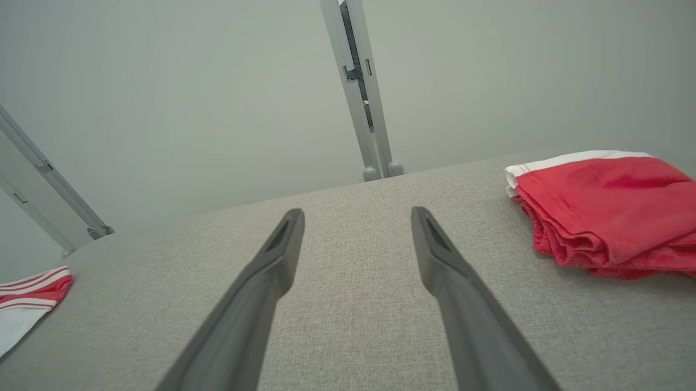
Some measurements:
Question: How far off is the point at [383, 267] from whoever took this picture, in m? Number only.
Answer: 0.258

Question: I'd like the distance from the camera to the point at [470, 231]. Measure in m. Number only.
Answer: 0.271

Question: Give me the range from the camera to the point at [521, 136]. Measure in m. Number only.
Answer: 0.654

Question: What's the camera's distance to the point at [591, 28], in m? Number only.
Answer: 0.521

Question: Judging from the image, how far is the point at [383, 267] from the point at [416, 338], in m? Number only.
Answer: 0.073

Question: From the point at [180, 323], how far is the point at [591, 28], in m? Number only.
Answer: 0.854

Question: which is nearer, the point at [180, 323] or the point at [602, 140]
Answer: point at [180, 323]

Question: The point at [416, 338] is less than 0.1 meters from camera, true? (Y/N)
Answer: N

